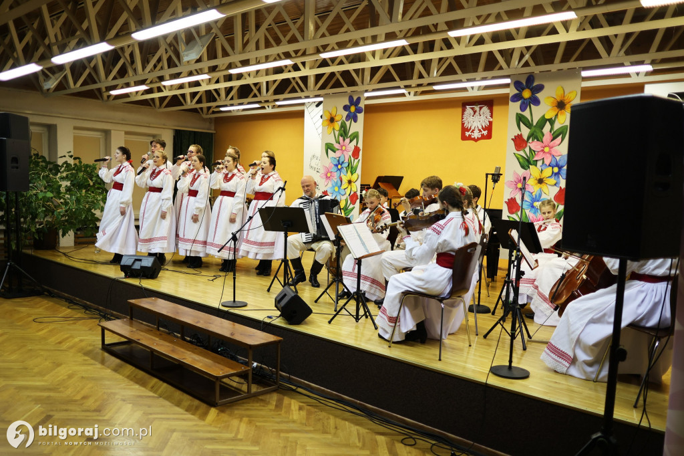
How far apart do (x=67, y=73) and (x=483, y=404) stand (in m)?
9.47

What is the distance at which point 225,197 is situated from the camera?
7.04 m

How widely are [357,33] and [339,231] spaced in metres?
2.74

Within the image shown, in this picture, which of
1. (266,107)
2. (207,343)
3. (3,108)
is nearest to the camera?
(207,343)

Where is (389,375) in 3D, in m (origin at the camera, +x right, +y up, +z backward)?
(0.33, -1.03, -3.67)

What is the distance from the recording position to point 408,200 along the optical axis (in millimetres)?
5523

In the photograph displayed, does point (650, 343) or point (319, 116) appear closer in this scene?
point (650, 343)

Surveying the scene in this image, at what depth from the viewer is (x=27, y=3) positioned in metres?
6.09

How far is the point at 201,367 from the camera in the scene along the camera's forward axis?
12.4ft

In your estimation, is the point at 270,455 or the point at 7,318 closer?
the point at 270,455

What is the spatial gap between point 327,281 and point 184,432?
10.4 feet

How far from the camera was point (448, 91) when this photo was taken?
31.8 feet

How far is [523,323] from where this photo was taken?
432cm

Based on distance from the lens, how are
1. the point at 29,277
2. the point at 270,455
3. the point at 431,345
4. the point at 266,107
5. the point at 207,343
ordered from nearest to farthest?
the point at 270,455 → the point at 431,345 → the point at 207,343 → the point at 29,277 → the point at 266,107

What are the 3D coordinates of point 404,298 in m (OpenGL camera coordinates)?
(0.46, -0.52, -3.86)

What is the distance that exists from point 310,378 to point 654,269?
2545mm

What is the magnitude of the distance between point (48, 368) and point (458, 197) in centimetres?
359

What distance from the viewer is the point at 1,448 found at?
300 cm

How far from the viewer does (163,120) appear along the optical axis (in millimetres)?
12820

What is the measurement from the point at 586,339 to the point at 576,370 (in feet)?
0.80

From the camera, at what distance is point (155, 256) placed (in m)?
6.85

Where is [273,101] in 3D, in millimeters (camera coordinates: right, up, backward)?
(-1505, 2768, -11547)
